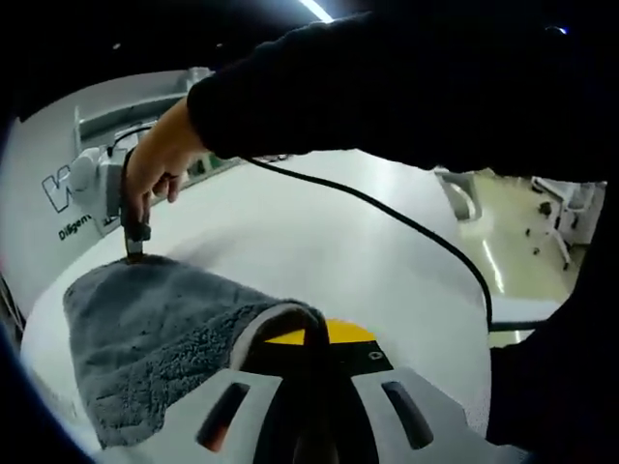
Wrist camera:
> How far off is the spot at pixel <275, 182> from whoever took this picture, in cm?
It's roughly 55.3 cm from the lens.
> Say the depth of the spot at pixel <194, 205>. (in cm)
54.4 cm from the camera.
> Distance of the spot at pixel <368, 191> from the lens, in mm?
I'd estimate 340 mm.
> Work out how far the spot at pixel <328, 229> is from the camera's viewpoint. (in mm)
244 mm from the camera.
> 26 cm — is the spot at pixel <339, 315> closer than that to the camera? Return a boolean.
True
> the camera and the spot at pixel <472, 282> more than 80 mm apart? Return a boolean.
True
